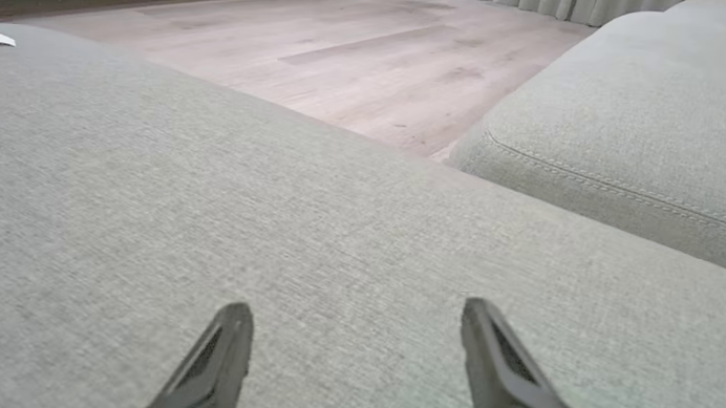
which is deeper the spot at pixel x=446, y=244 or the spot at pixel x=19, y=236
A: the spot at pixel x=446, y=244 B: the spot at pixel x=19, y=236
A
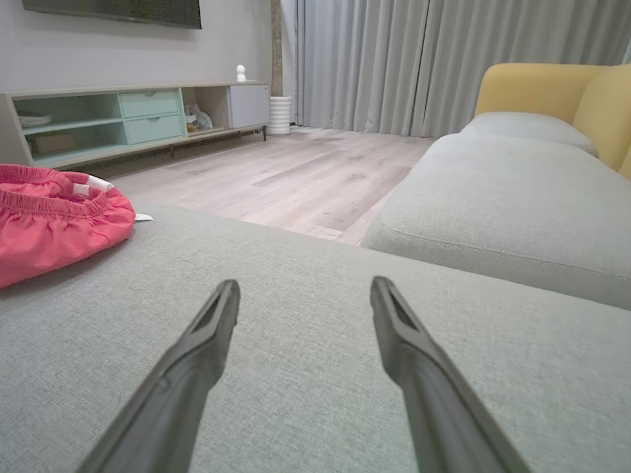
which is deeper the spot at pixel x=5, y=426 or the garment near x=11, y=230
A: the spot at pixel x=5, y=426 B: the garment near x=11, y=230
B
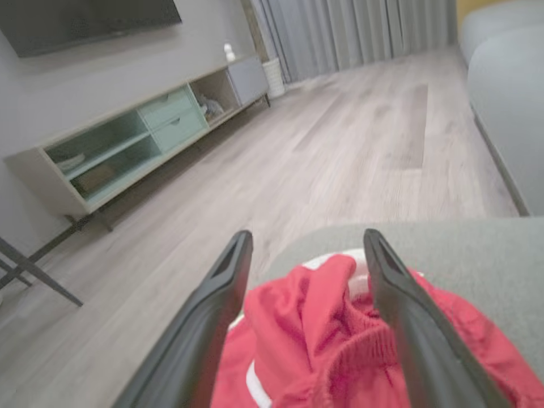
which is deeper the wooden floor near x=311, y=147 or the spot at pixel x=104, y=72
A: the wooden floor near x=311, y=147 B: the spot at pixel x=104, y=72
B
